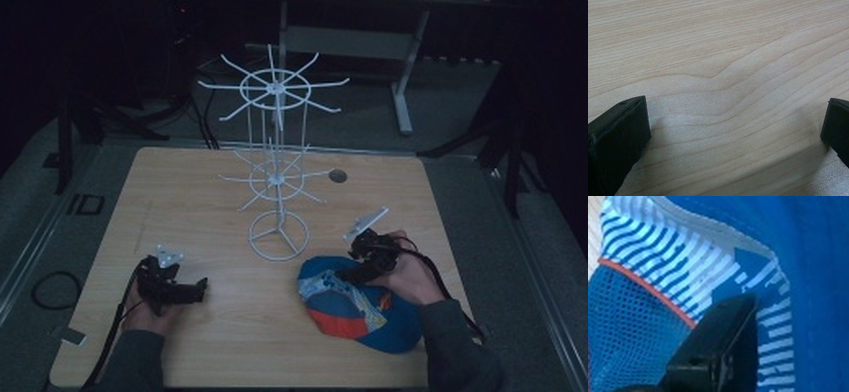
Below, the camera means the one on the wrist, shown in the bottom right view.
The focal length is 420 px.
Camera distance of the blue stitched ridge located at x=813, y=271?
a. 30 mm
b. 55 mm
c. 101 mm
c
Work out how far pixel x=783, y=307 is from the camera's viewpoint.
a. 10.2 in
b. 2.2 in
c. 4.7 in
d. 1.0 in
c
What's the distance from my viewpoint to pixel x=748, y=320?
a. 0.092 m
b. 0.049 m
a
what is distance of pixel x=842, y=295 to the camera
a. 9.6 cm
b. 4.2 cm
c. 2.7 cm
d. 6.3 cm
a
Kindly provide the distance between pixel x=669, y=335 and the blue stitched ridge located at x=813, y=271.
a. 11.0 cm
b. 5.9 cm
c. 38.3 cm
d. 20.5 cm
b
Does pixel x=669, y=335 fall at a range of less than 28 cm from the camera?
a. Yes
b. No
a
